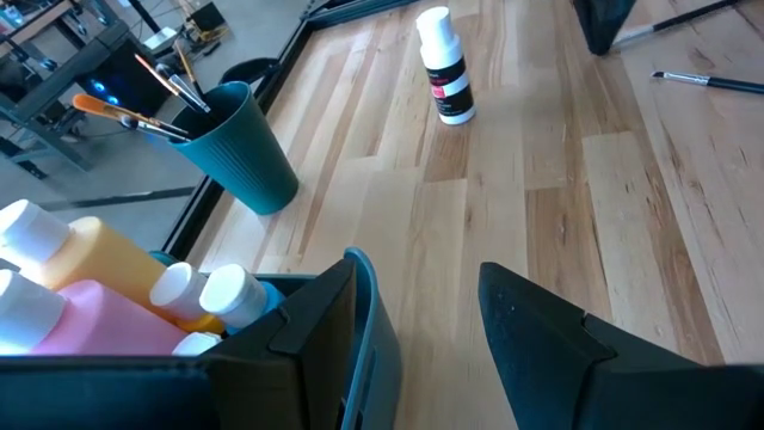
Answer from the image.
Q: If this image were projected onto a thin translucent screen, which side of the teal cup would the white bottle @ (442, 42) seem to be on, left or right, to someone standing behind the screen?
A: Left
Q: If the image were flipped only top to bottom, which side of the white bottle @ (442, 42) would the teal cup be on, left or right?
A: Left
Q: Suppose the photo is turned upside down. Does the white bottle @ (442, 42) end up nearer the bottom than the teal cup?
A: Yes
